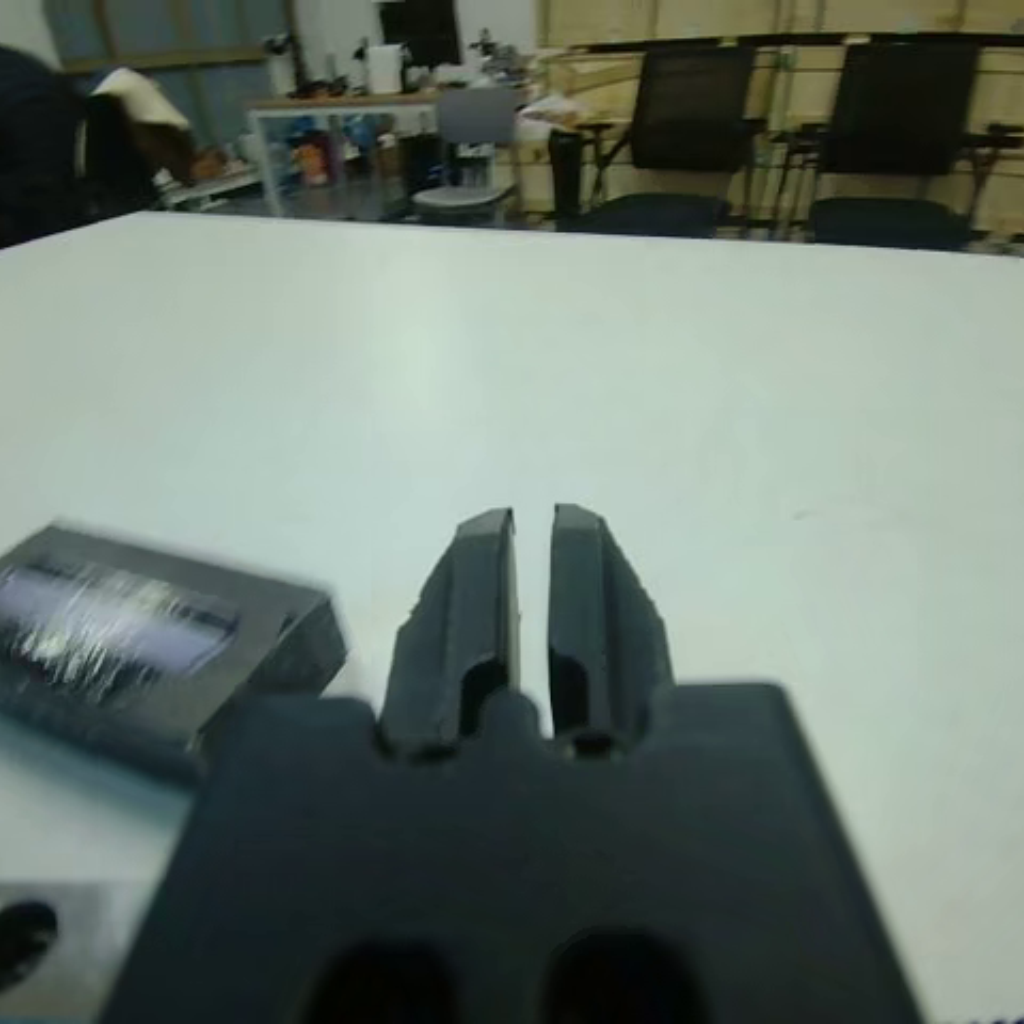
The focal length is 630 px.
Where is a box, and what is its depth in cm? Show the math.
Location: (116, 645)
Edge pixels: (96, 752), (147, 549)
Apparent span = sqrt((147 - 96)^2 + (752 - 549)^2) = 209 px
Actual span ≈ 6.0 cm
Distance from the camera = focal length * actual span / apparent span = 630 * 6.0 / 209 = 18.1 cm
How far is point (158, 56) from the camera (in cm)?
334.6
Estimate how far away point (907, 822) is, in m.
0.147
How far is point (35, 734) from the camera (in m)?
0.175
